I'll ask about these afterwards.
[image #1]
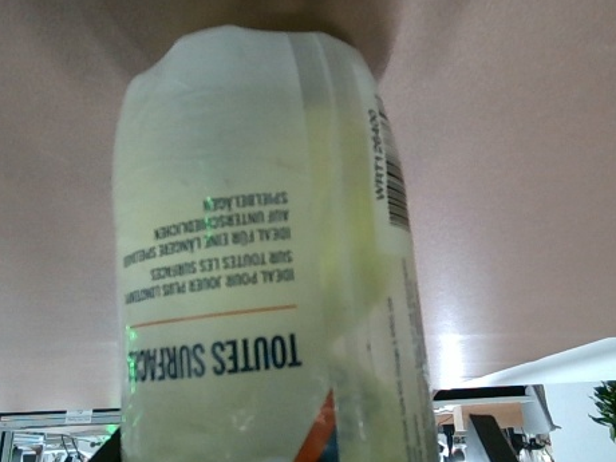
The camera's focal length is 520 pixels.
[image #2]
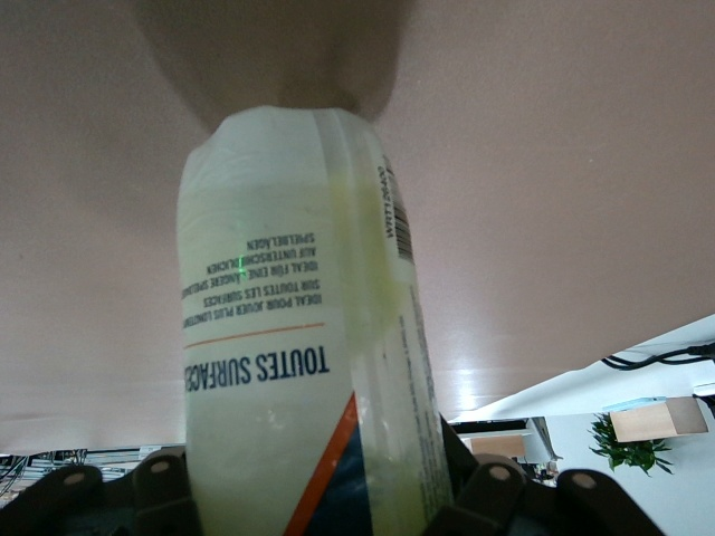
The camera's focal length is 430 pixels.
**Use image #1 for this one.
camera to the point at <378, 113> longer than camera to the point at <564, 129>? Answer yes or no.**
no

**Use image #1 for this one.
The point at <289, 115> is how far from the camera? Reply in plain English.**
Somewhere near 11.3 cm.

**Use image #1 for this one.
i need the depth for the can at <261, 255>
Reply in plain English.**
Looks like 10.7 cm.

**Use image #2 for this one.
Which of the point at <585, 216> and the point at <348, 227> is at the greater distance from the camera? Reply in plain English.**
The point at <585, 216> is more distant.

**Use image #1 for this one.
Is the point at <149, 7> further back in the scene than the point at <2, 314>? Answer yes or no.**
no

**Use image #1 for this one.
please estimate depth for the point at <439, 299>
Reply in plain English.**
39.1 cm.

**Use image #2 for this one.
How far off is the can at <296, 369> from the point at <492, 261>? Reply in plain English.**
They're about 20.9 cm apart.

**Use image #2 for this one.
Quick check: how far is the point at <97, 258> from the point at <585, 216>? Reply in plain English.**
Approximately 27.4 cm.

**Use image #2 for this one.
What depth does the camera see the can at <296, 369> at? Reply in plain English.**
The camera is 10.1 cm from the can at <296, 369>.

